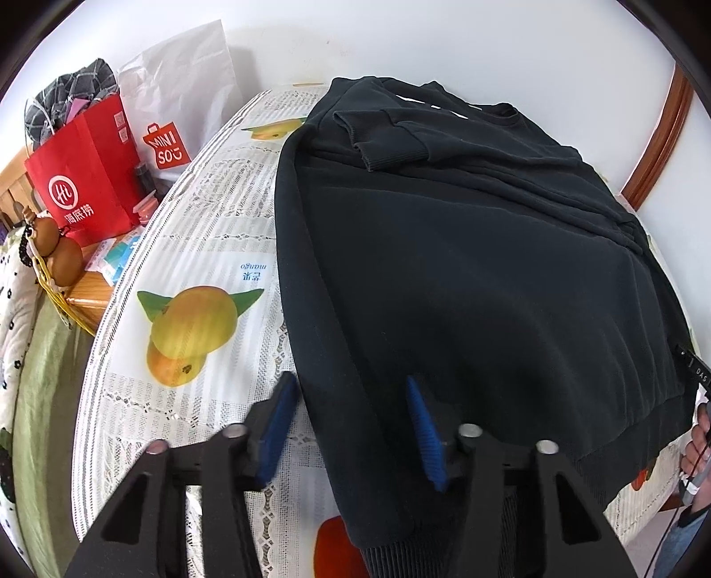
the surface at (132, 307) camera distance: 13.6 cm
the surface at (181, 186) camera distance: 20.2 cm
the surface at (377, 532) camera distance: 7.6 cm
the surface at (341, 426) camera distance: 9.8 cm
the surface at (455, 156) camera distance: 21.1 cm
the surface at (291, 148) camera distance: 19.0 cm
